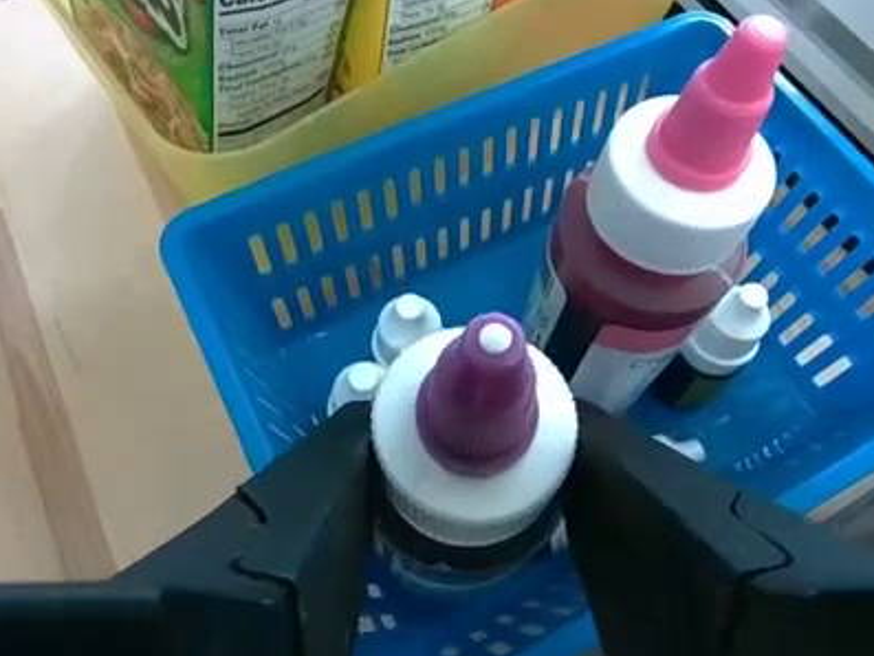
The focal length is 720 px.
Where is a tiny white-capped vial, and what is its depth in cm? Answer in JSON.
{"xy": [408, 320], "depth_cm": 16.0}
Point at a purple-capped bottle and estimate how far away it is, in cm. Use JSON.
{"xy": [472, 408], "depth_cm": 8.2}
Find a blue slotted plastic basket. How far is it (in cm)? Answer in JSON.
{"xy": [419, 210], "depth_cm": 18.7}
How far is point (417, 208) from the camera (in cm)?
18.5
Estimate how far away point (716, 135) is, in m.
0.103
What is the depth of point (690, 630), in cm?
6.7
